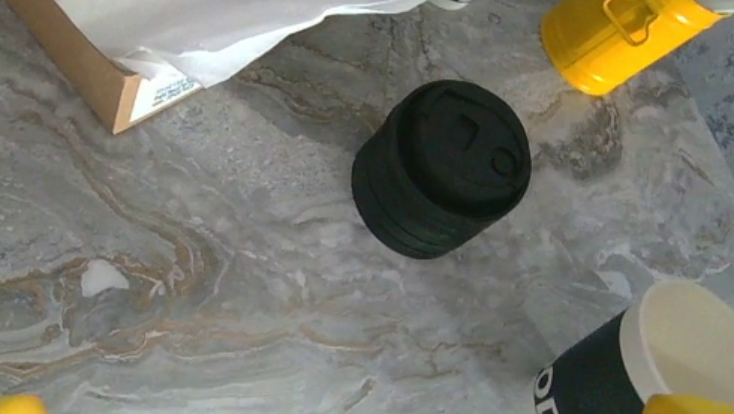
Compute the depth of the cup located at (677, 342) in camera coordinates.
~0.280 m.
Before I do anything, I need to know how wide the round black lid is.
~0.081 m.
